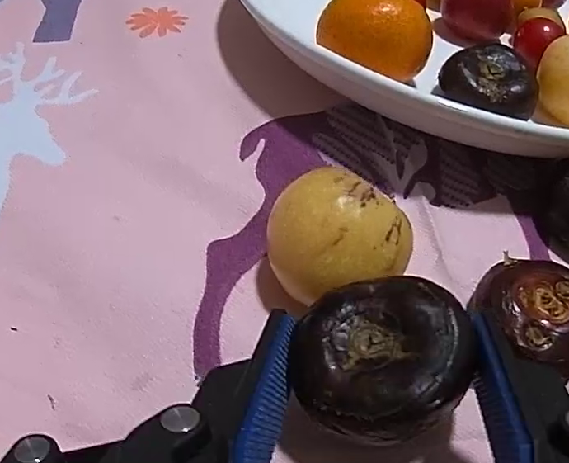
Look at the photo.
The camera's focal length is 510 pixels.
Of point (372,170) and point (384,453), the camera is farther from point (372,170).
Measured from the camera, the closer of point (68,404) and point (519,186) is point (68,404).
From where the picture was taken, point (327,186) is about 134 mm away.
